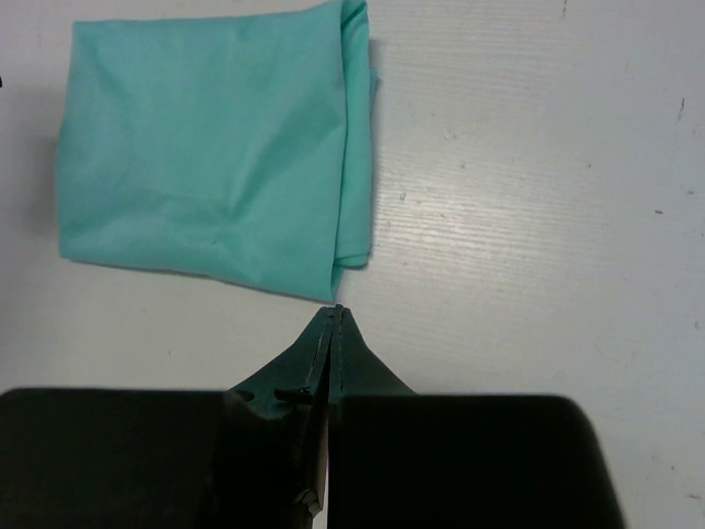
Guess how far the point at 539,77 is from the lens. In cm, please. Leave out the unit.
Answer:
30
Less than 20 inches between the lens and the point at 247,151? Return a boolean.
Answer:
true
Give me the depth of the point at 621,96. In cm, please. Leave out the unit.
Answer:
28
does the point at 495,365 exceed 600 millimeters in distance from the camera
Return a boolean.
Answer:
false
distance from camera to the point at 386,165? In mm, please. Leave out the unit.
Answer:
315
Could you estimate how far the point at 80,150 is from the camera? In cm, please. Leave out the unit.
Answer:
34
